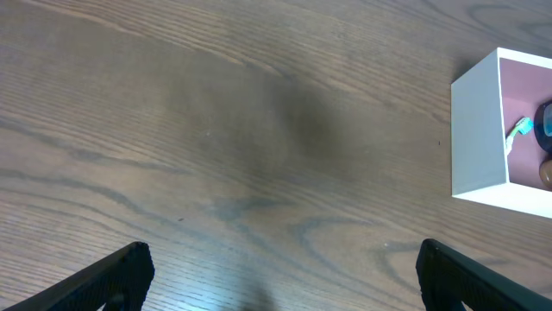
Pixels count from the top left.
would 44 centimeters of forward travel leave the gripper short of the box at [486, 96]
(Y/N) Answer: N
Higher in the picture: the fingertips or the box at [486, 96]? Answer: the box at [486, 96]
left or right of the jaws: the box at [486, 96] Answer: right
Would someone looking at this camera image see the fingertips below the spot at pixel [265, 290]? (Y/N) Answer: N
